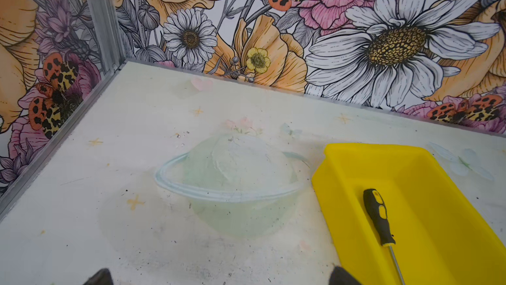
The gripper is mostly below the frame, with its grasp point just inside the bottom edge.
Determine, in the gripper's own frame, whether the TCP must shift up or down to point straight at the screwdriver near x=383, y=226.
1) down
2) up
1) down

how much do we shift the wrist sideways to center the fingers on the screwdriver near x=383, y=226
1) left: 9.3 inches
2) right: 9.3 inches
2) right: 9.3 inches

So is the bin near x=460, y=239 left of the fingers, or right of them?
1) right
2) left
1) right

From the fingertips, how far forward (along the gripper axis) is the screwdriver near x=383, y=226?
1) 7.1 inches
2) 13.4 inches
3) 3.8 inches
1) 7.1 inches

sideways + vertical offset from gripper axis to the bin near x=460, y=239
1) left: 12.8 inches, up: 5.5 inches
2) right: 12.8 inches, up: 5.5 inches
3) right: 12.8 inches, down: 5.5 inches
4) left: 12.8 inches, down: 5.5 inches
3) right: 12.8 inches, down: 5.5 inches

